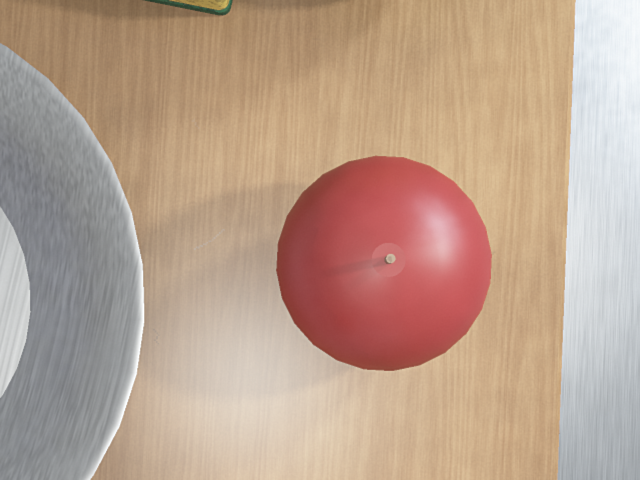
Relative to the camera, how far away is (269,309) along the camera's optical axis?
0.33m

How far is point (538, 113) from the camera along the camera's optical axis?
33.2 cm

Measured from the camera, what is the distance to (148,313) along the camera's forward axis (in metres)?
0.33

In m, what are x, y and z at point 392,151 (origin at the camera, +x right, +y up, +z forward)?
(0.025, 0.031, 0.333)

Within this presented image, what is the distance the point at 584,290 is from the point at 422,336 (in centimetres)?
103.7

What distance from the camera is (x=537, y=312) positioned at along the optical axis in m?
0.33

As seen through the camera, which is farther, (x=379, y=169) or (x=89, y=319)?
(x=89, y=319)

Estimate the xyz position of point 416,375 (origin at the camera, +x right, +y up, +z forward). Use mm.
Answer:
(33, -47, 328)

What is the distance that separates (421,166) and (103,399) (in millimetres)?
126

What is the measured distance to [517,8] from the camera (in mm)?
335

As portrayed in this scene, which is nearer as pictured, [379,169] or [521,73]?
[379,169]

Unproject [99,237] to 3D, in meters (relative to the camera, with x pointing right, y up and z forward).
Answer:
(-0.072, 0.001, 0.314)

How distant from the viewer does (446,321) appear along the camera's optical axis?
0.28 meters

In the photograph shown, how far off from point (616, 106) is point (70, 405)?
3.598ft

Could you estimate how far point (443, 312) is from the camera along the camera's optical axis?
27.4 cm

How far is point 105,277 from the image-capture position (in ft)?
1.03

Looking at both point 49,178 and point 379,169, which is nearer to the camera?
point 379,169

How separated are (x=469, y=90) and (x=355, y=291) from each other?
0.10 meters

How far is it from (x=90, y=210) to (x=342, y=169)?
8.7 cm

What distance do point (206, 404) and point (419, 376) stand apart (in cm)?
7.4

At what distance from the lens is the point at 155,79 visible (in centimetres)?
33.5
